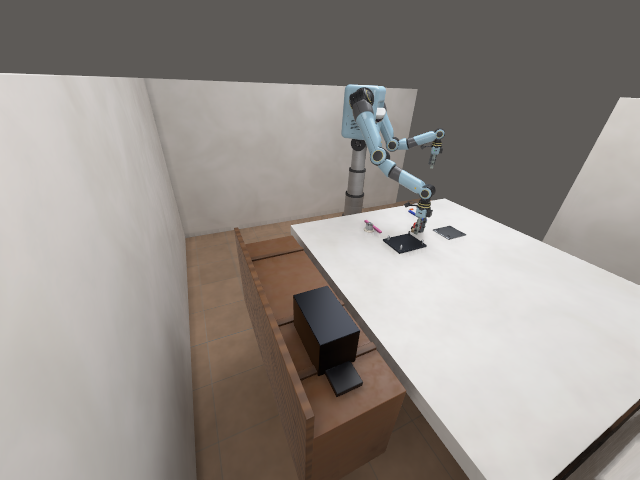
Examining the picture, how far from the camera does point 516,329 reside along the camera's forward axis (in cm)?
91.8

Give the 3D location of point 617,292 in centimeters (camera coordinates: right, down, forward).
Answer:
(125.8, 22.2, 111.2)

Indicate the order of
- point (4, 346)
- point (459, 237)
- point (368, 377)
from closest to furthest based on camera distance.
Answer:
1. point (4, 346)
2. point (368, 377)
3. point (459, 237)

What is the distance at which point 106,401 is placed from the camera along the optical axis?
1.670 feet

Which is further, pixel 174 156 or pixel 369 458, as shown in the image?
pixel 174 156

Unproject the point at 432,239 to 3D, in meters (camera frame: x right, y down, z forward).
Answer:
(0.620, -0.003, 1.449)

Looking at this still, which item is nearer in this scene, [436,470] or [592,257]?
[436,470]

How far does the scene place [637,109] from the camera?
4.609 ft

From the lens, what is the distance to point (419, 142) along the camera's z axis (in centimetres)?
186.9

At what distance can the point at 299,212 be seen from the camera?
323.8cm

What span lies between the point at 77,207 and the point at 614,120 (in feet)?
8.022

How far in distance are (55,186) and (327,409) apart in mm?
743

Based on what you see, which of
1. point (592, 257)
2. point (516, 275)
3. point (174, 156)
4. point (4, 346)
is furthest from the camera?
point (174, 156)

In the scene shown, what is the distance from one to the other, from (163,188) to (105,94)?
1059 mm

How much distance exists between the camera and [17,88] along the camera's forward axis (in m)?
0.431

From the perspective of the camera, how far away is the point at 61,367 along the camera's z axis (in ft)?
1.308

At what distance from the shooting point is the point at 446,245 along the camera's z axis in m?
1.398

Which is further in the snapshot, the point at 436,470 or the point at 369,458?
the point at 436,470

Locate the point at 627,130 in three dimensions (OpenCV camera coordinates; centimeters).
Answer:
(169.7, -60.4, 145.1)

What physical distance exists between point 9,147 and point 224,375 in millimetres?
1449

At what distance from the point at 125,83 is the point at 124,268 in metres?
1.105

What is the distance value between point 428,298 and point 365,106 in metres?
1.039

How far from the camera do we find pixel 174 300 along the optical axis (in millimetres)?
1438
